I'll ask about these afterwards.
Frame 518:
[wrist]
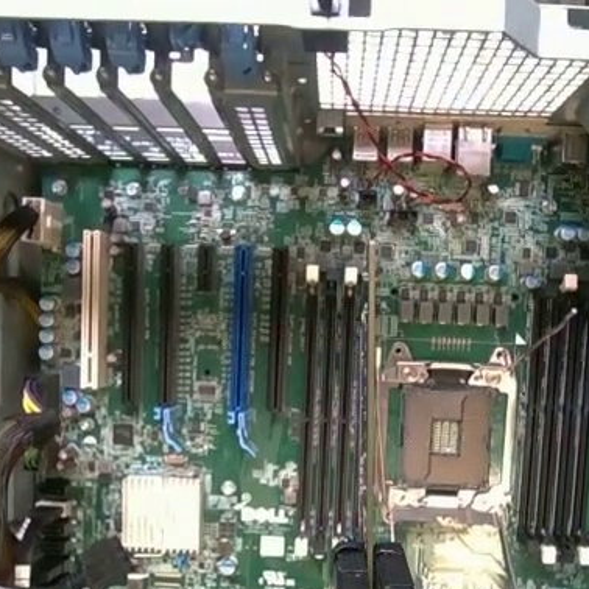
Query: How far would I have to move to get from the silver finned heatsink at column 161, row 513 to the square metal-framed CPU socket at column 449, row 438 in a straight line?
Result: 16.7 cm.
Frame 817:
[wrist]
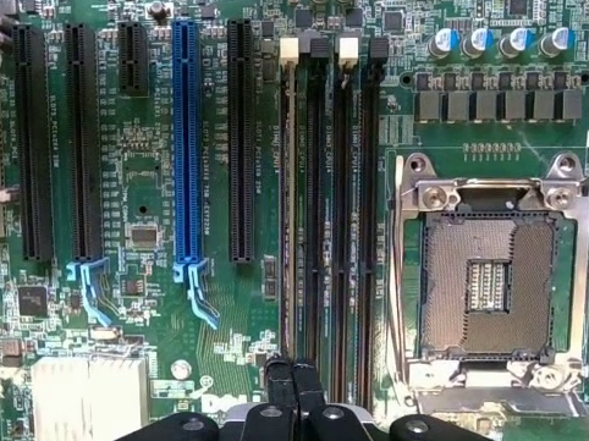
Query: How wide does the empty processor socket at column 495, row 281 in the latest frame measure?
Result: 4.9 cm.
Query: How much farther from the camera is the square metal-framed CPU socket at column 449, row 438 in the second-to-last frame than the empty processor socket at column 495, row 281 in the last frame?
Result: 15.8 cm.
